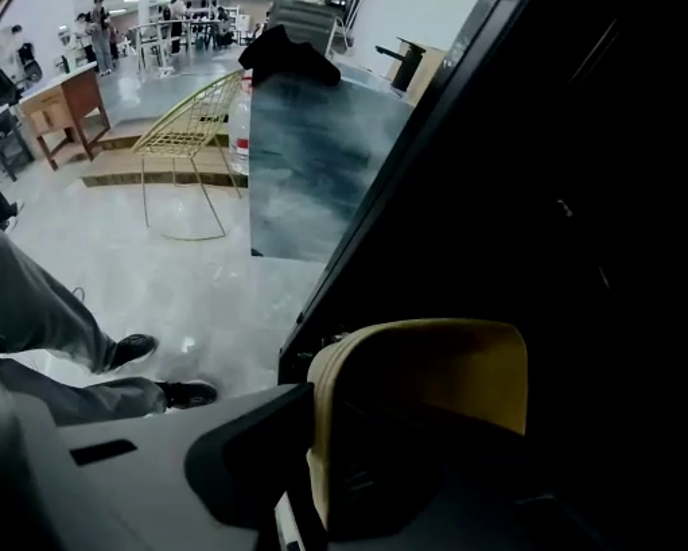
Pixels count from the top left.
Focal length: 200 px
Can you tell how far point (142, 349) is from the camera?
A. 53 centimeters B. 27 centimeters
A
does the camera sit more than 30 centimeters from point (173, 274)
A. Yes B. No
A
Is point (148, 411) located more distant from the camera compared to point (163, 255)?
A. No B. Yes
A
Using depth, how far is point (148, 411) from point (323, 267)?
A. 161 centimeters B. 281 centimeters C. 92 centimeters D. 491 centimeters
C
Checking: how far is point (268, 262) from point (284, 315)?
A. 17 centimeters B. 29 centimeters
B
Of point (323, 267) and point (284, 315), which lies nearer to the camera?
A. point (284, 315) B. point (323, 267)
A
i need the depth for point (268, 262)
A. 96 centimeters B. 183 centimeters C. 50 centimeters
A
